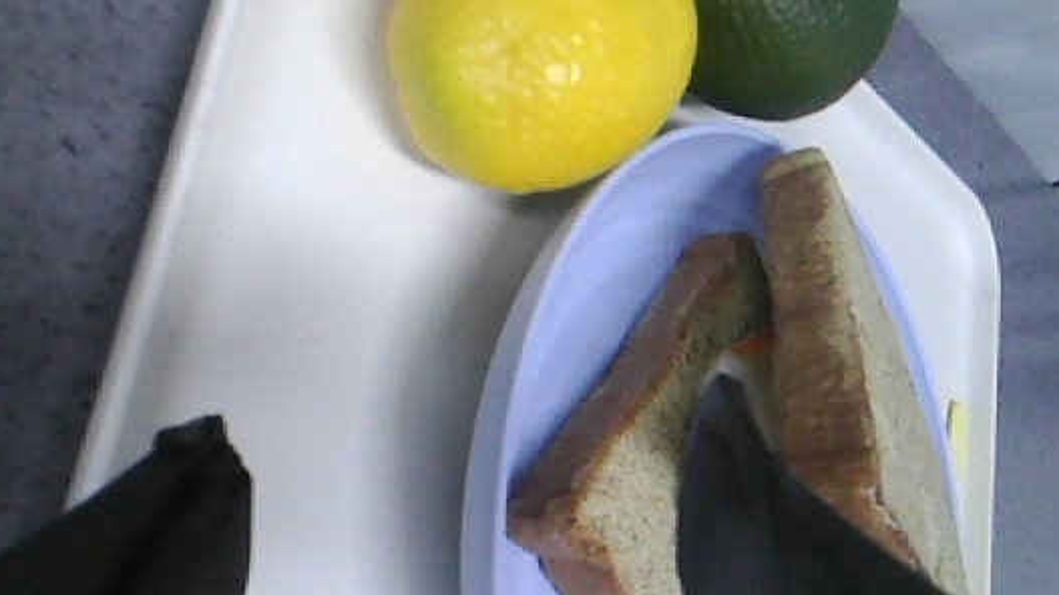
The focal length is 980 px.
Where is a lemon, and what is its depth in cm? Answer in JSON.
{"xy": [541, 35], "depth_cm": 19.6}
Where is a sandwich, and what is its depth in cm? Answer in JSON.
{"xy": [792, 310], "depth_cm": 22.7}
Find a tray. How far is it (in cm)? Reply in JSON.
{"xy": [322, 292], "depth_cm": 21.0}
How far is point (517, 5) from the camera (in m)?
0.194
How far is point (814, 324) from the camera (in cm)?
22.0
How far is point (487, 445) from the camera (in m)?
0.196
